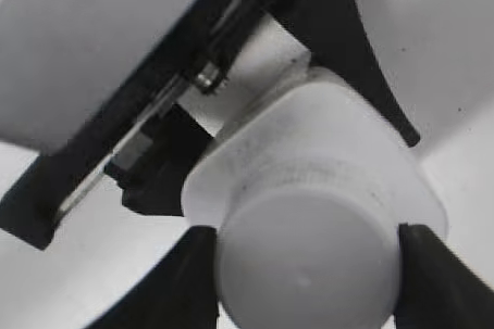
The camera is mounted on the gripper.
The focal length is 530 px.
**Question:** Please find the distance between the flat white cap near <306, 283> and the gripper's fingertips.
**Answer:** Roughly 1.7 cm.

